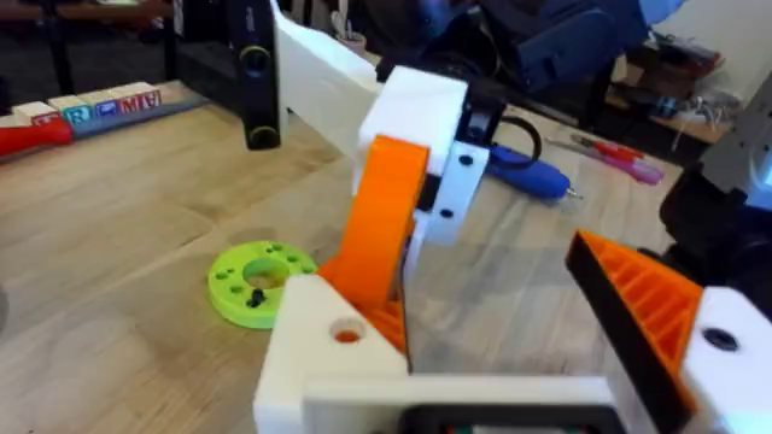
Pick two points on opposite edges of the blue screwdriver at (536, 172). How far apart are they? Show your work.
True span ≈ 4.7 cm
Edges: (527, 193), (541, 161)
Apparent span = √((541 − 527)² + (193 − 161)²) = 35 px
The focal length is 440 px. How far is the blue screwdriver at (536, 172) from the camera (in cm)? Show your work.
Distance = focal length × true span ÷ apparent span = 440 × 4.7 ÷ 35 = 59.1 cm
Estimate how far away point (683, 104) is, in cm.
171.9
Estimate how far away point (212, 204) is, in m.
0.46
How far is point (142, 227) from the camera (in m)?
0.41
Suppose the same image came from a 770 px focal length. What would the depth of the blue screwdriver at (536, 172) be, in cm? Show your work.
Distance = focal length × true span ÷ apparent span = 770 × 4.7 ÷ 35 = 103.4 cm
